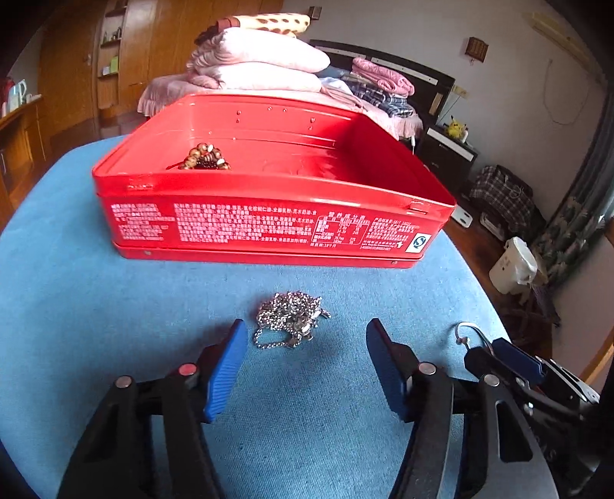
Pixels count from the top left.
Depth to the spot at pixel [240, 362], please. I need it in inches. 3.9
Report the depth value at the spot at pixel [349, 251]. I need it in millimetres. 160
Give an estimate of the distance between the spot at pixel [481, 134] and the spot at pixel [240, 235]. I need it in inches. 97.7
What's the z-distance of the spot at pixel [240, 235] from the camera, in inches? 5.3
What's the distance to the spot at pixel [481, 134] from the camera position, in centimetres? 151.6
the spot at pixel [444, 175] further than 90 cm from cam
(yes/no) yes
